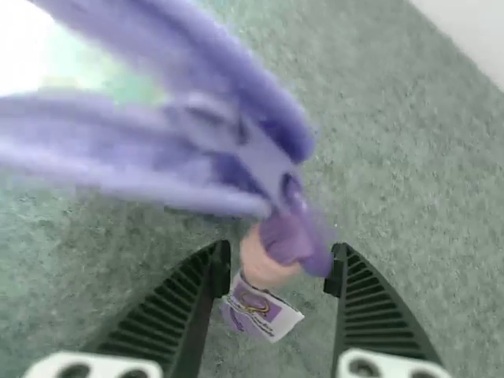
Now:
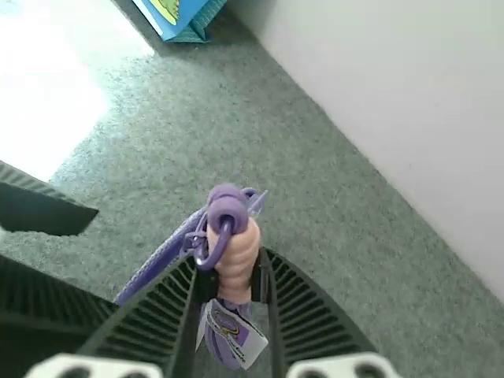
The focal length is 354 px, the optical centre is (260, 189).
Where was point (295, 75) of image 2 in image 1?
out of view
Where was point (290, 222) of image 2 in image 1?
[349, 131]
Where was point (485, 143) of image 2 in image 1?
out of view
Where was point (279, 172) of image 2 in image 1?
[329, 62]
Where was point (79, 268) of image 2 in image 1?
[56, 207]
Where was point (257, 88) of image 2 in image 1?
out of view
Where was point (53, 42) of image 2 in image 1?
out of view
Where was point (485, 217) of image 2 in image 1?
out of view
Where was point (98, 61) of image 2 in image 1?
out of view
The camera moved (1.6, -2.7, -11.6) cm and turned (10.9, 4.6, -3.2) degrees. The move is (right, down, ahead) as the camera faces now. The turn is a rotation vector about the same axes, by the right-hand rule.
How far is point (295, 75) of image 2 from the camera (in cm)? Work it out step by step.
Match in image 1: out of view, so can't triangulate
Estimated depth: about 56.8 cm
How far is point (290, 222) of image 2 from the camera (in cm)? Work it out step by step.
Match in image 1: (349, 131)
Lens distortion: small
Without the rotation = (349, 131) rotated by (-10.9, -4.6, 3.2) degrees = (320, 203)
Shift in x = 320 - 290 = 30 px
Pixels from centre = 320 - 260 = 60 px
Depth = (focal length * move right - pixels from centre * move ahead) / shift = (354 * 1.6 - 60 * (-11.6)) / 30 = (566.4 - (-696)) / 30 = 1262.4 / 30 = 42.1 cm
